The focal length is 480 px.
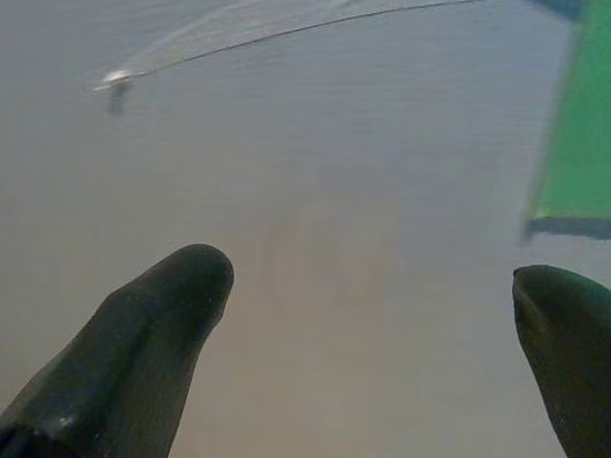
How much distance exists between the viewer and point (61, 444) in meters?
0.057

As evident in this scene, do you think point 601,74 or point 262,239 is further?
point 262,239

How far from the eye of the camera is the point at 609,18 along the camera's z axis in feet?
0.531

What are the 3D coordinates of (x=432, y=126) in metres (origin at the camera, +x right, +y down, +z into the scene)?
(0.056, -0.046, 0.210)

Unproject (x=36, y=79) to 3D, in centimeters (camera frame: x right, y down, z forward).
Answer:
(-12.4, -6.9, 22.4)

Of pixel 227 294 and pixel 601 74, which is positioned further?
pixel 601 74

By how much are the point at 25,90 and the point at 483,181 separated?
0.222 metres

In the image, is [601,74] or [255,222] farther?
[255,222]

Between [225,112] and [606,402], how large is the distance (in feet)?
0.630

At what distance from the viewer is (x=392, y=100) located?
20.5cm

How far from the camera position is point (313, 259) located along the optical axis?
285mm

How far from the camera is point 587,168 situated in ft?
0.671

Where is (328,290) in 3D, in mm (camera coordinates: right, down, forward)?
(15, 39, 301)

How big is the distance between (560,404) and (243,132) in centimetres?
18.2

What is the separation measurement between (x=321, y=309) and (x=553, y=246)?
0.481ft

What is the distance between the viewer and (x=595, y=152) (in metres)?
0.199

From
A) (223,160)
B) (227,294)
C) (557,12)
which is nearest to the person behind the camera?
(227,294)

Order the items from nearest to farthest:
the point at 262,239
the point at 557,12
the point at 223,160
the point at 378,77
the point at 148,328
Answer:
the point at 148,328 → the point at 557,12 → the point at 378,77 → the point at 223,160 → the point at 262,239

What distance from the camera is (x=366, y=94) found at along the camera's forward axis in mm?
205

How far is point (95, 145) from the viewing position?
0.247 m

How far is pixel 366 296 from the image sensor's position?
0.978ft

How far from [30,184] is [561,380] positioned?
0.285 metres

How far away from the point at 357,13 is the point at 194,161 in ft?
0.365
